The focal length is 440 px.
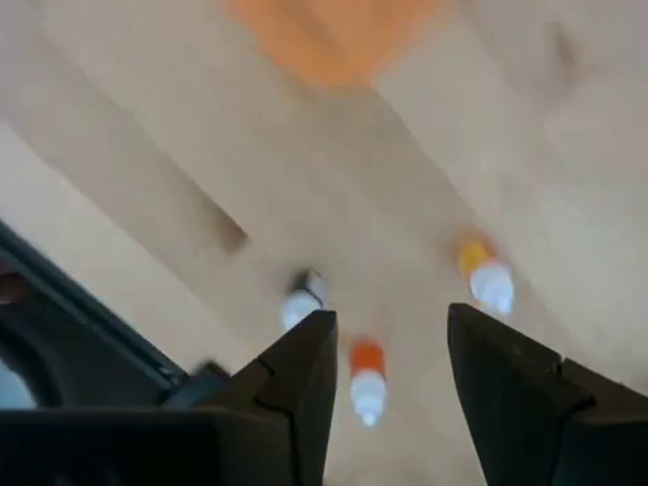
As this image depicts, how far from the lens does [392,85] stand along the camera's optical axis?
0.624ft

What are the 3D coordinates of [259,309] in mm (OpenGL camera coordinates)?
(-34, -36, -240)

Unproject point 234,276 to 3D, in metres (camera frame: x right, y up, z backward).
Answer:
(-0.047, -0.017, -0.233)

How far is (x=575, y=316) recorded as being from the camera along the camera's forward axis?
0.757 feet

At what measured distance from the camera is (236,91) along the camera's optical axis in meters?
0.195

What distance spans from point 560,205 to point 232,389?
19.7 cm

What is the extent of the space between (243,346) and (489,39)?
0.198 metres

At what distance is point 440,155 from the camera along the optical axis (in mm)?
201

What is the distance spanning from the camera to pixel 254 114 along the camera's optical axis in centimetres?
19.9

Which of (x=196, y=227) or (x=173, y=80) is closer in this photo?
(x=173, y=80)

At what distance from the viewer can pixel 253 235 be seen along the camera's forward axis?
22.3 centimetres

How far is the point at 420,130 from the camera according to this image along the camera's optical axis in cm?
19.7

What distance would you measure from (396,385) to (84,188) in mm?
197

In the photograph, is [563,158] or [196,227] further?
[196,227]

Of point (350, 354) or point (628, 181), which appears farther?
point (350, 354)

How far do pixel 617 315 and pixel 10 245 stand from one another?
1.061ft

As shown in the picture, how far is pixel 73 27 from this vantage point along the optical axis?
19.0cm

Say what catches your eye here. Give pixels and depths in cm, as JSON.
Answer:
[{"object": "orange food coloring bottle", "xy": [367, 378], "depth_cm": 22.5}]
